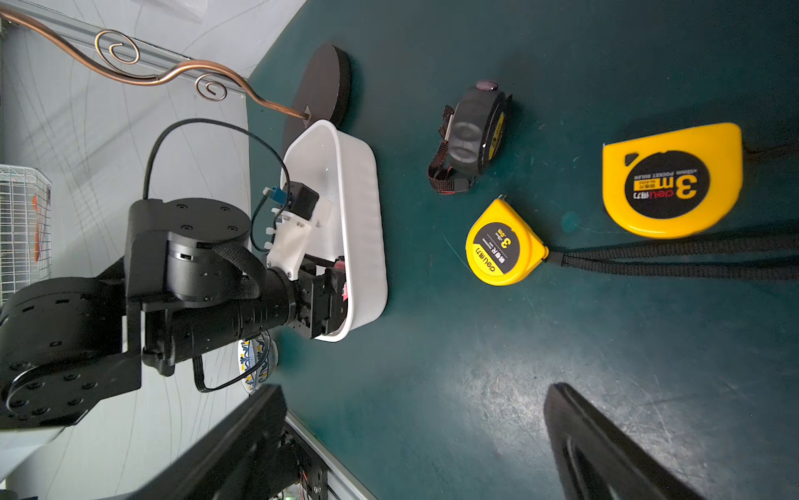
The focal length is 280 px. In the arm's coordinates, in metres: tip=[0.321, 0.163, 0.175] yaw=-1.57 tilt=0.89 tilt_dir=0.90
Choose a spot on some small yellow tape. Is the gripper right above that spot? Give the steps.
Small yellow tape: at (504, 243)
Going straight down, the gripper lands at: (559, 325)
Offset right in the image ≈ -0.031 m
Offset up in the image ≈ 0.058 m
Image right, in the arm's axes = (cos(yaw), sin(yaw)) = (cos(-1.57), sin(-1.57)) = (0.001, -1.000)
Image up, in the arm's axes = (-sin(yaw), cos(yaw)) = (1.000, 0.001)
Move = offset right * image right + offset up * image up = -0.031 * (0.001, -1.000) + 0.058 * (1.000, 0.001) = (0.058, 0.031) m
Goal = tip + move = (0.321, 0.163) + (0.058, 0.031) = (0.379, 0.194) m
Distance to move = sqrt(0.058^2 + 0.031^2) = 0.066 m
Lined up (within 0.02 m)? 0.066 >= 0.02, so no
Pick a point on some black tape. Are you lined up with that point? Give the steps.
Black tape: at (475, 129)
Going straight down, the gripper lands at: (559, 325)
Offset right in the image ≈ -0.036 m
Offset up in the image ≈ 0.133 m
Image right, in the arm's axes = (cos(yaw), sin(yaw)) = (cos(-1.57), sin(-1.57)) = (0.001, -1.000)
Image up, in the arm's axes = (-sin(yaw), cos(yaw)) = (1.000, 0.001)
Move = offset right * image right + offset up * image up = -0.036 * (0.001, -1.000) + 0.133 * (1.000, 0.001) = (0.133, 0.036) m
Goal = tip + move = (0.321, 0.163) + (0.133, 0.036) = (0.454, 0.199) m
Distance to move = sqrt(0.133^2 + 0.036^2) = 0.138 m
Lined up (within 0.02 m)? 0.138 >= 0.02, so no
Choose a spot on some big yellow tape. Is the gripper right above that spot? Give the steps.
Big yellow tape: at (673, 181)
Going straight down, the gripper lands at: (559, 325)
Offset right in the image ≈ 0.066 m
Offset up in the image ≈ 0.087 m
Image right, in the arm's axes = (cos(yaw), sin(yaw)) = (cos(-1.57), sin(-1.57)) = (0.001, -1.000)
Image up, in the arm's axes = (-sin(yaw), cos(yaw)) = (1.000, 0.001)
Move = offset right * image right + offset up * image up = 0.066 * (0.001, -1.000) + 0.087 * (1.000, 0.001) = (0.087, -0.066) m
Goal = tip + move = (0.321, 0.163) + (0.087, -0.066) = (0.408, 0.097) m
Distance to move = sqrt(0.087^2 + (-0.066)^2) = 0.109 m
Lined up (within 0.02 m)? 0.109 >= 0.02, so no
